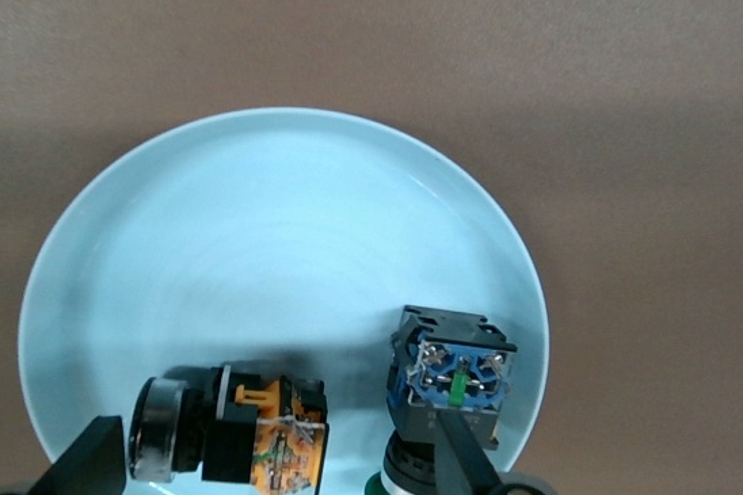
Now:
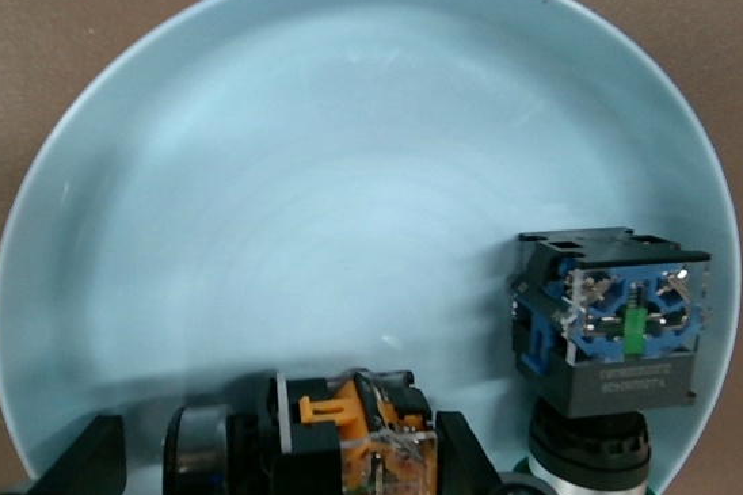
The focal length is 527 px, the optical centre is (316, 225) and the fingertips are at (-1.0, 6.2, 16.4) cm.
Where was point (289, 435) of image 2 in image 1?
[223, 408]
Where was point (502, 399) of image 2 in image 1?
[375, 422]
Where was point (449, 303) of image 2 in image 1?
[348, 344]
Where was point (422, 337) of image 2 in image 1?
[325, 364]
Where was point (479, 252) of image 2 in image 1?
[376, 312]
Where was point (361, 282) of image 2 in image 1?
[287, 315]
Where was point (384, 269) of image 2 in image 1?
[305, 310]
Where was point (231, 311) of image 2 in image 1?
[193, 314]
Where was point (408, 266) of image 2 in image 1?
[323, 311]
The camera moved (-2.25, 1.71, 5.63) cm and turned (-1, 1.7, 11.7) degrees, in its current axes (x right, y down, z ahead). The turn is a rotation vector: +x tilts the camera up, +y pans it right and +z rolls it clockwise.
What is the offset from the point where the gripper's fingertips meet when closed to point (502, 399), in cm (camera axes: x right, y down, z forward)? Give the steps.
Match in image 1: (375, 422)
Lens distortion: small
With the camera's turn undone = (375, 422) rotated by (1, -1.7, -11.7) degrees = (396, 397)
Shift in x = 396 - 502 = -106 px
Pixels from centre = 396 - 316 = 80 px
Depth = (focal length * move right - pixels from centre * move ahead) / shift = (527 * (-2.25) - 80 * 5.63) / (-106) = (-1185.75 - 450.4) / (-106) = -1636.15 / (-106) = 15.4 cm
Right of the camera = (x - centre x) * depth / focal length = (502 - 316) * 15.4 / 527 = 5.4 cm
Down from the camera = (y - centre y) * depth / focal length = (399 - 225) * 15.4 / 527 = 5.1 cm
Offset = (right, down, depth) - fingertips = (5.4, 5.1, 15.4) - (-1.0, 6.2, 16.4) = (6.4, -1.1, -1.0) cm
If I closed now, would that point be between the fingertips? no
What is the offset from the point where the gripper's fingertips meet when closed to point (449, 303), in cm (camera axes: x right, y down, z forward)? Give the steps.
Match in image 1: (348, 344)
Lens distortion: small
With the camera's turn undone = (348, 344) rotated by (1, -1.7, -11.7) degrees = (355, 327)
Shift in x = 355 - 449 = -94 px
Pixels from centre = 355 - 316 = 39 px
Depth = (focal length * move right - pixels from centre * move ahead) / shift = (527 * (-2.25) - 39 * 5.63) / (-94) = (-1185.75 - 219.57) / (-94) = -1405.32 / (-94) = 15.0 cm
Right of the camera = (x - centre x) * depth / focal length = (449 - 316) * 15.0 / 527 = 3.8 cm
Down from the camera = (y - centre y) * depth / focal length = (303 - 225) * 15.0 / 527 = 2.2 cm
Offset = (right, down, depth) - fingertips = (3.8, 2.2, 15.0) - (-1.0, 6.2, 16.4) = (4.8, -4.0, -1.4) cm
If I closed now, would that point be between the fingertips? no
